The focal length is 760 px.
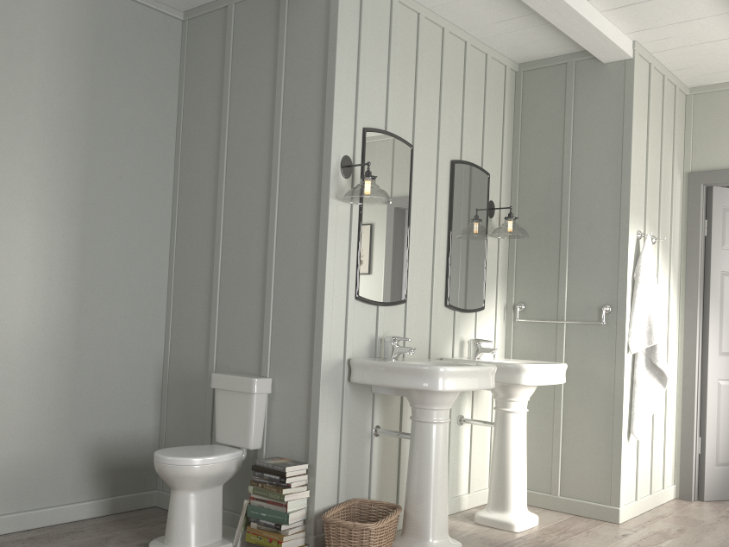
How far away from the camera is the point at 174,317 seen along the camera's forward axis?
419 centimetres

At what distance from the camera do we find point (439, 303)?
428 cm

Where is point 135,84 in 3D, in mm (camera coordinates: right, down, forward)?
(-1230, -1018, 4095)

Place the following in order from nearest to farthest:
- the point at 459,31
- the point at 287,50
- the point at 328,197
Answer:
the point at 328,197, the point at 287,50, the point at 459,31

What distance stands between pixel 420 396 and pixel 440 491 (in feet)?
1.48

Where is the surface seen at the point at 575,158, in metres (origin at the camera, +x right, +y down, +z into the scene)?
(1.28, -0.70, 4.70)

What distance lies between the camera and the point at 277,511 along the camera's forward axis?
3.36 meters

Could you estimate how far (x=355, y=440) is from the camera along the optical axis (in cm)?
369

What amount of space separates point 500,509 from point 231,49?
286 centimetres

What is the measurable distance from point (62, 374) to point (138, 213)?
95 centimetres

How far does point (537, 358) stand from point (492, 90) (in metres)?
1.68

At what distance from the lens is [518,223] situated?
4.90 meters

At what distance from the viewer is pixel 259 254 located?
381 cm

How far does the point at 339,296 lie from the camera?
142 inches

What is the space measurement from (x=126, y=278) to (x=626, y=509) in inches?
122

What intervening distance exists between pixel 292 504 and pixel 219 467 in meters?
0.37

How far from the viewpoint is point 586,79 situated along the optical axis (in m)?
4.70

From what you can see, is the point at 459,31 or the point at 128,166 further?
the point at 459,31

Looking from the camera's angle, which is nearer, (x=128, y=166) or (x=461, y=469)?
(x=128, y=166)

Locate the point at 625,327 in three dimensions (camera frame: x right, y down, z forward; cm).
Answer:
(150, 31, 441)

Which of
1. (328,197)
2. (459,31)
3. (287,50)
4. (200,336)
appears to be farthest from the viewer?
(459,31)

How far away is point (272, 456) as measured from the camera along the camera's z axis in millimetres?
3645

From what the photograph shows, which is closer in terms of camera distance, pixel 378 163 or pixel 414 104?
pixel 378 163
